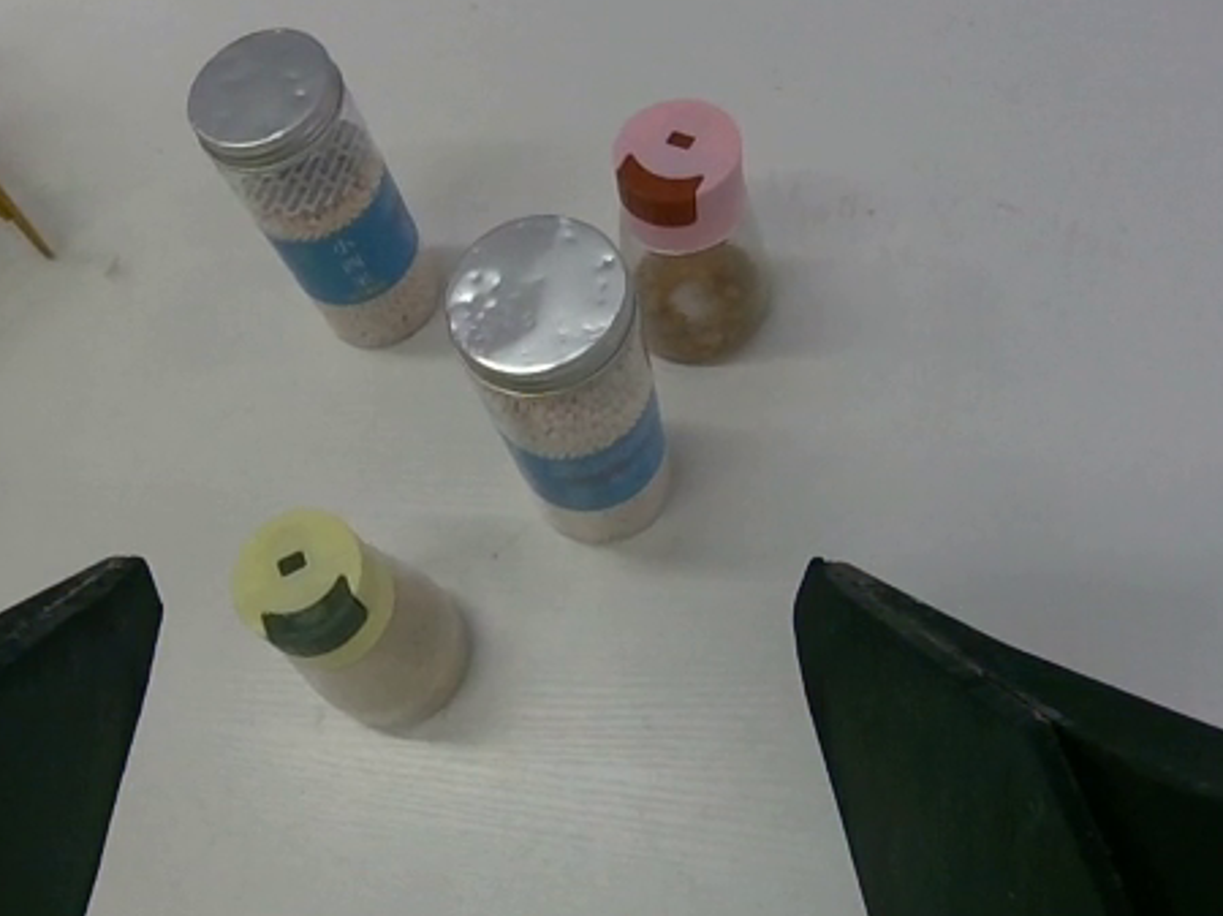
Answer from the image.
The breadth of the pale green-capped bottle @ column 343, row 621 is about 5.2 cm.
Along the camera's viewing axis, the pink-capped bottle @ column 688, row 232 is 38.9 cm out.
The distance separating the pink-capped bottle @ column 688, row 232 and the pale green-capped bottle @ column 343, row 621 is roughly 18.5 cm.
